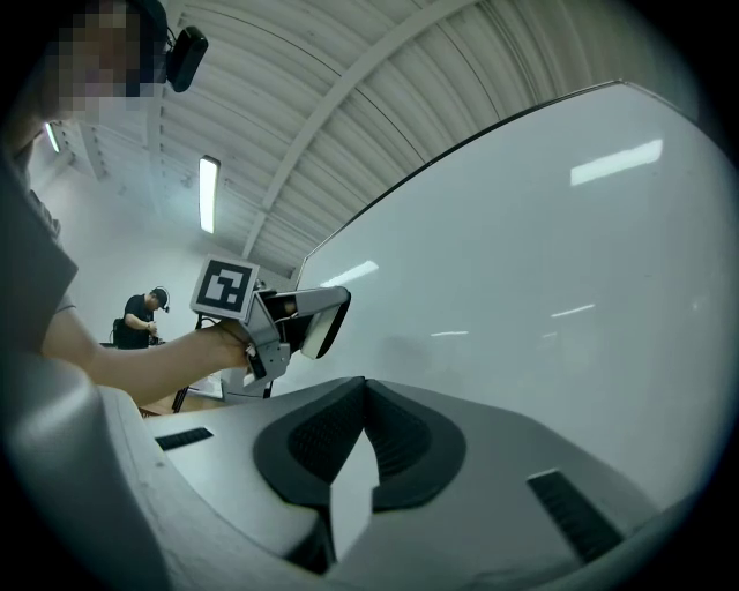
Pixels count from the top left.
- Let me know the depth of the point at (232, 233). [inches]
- around 92.1 in
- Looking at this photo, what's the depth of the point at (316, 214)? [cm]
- around 196.3 cm
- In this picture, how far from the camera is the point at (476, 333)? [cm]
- around 16.9 cm
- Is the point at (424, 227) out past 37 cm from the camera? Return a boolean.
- false
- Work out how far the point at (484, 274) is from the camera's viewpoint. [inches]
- around 7.2 in
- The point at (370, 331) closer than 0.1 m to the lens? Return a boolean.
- false
